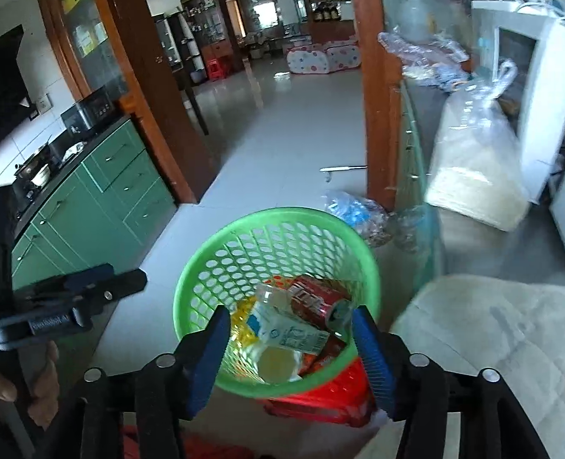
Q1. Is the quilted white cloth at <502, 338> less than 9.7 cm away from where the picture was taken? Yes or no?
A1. No.

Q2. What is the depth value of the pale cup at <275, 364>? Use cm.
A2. Approximately 34.7 cm.

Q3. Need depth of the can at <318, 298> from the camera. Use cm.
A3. Approximately 39.1 cm.

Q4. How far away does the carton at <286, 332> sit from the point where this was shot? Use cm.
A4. Approximately 33.2 cm.

